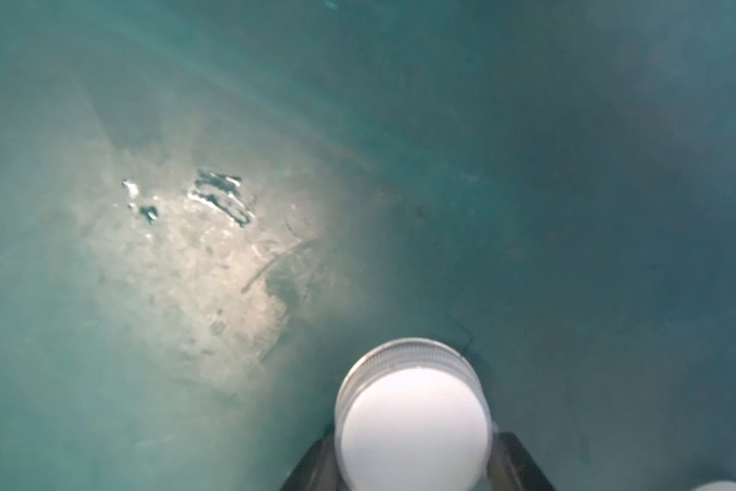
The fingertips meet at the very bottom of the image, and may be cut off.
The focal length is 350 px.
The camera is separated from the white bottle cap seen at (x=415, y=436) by nine centimetres.
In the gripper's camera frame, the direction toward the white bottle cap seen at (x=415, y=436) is up.
